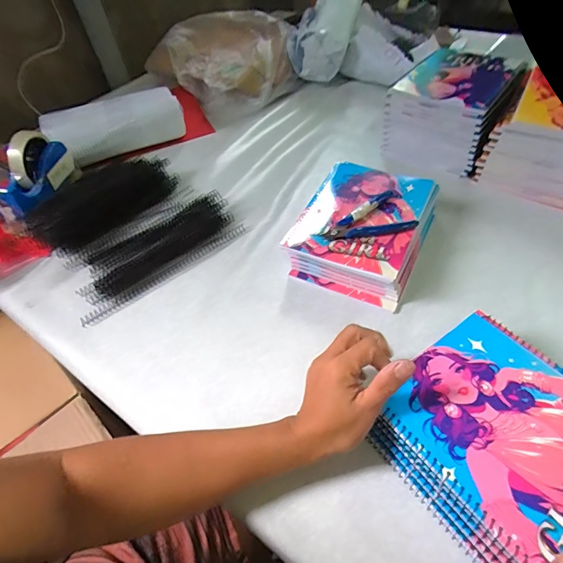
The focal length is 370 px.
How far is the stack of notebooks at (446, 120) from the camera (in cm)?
64.2
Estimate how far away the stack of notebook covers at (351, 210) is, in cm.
51.4
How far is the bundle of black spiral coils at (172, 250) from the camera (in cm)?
54.7
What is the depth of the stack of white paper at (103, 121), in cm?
71.5
